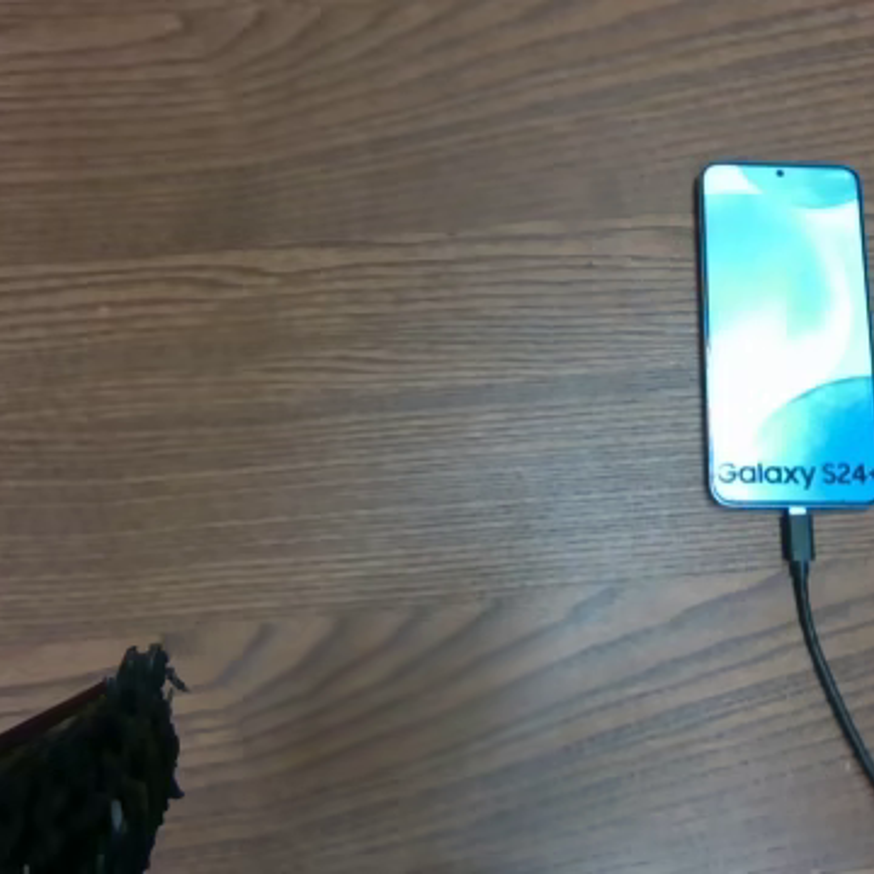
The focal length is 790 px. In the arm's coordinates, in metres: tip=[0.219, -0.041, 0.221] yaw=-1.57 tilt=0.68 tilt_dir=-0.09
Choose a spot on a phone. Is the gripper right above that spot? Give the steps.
Phone: pixel (792, 423)
Where the gripper would land: (510, 643)
Offset right in the image: about 0.119 m
Offset up in the image: about 0.092 m
Image right, in the arm's axes = (cos(yaw), sin(yaw)) = (cos(-1.57), sin(-1.57)) = (0.001, -1.000)
Image up, in the arm's axes = (-sin(yaw), cos(yaw)) = (1.000, 0.001)
Move = offset right * image right + offset up * image up = 0.119 * (0.001, -1.000) + 0.092 * (1.000, 0.001) = (0.092, -0.119) m
Goal = tip + move = (0.219, -0.041) + (0.092, -0.119) = (0.311, -0.160) m
Distance to move = sqrt(0.092^2 + (-0.119)^2) = 0.150 m
Lined up (within 0.02 m)? 0.150 >= 0.02, so no
